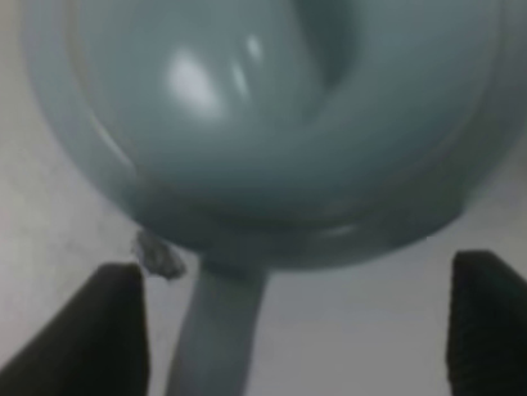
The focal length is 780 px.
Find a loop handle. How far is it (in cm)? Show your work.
Pixel: (220, 338)
Edge pixels: (180, 329), (254, 343)
Apparent span = sqrt((254 - 180)^2 + (343 - 329)^2) = 75 px
Actual span ≈ 1.6 cm
Distance = focal length * actual span / apparent span = 780 * 1.6 / 75 = 16.6 cm
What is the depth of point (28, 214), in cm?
17.2
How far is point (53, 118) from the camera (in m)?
0.168
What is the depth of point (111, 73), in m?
0.161
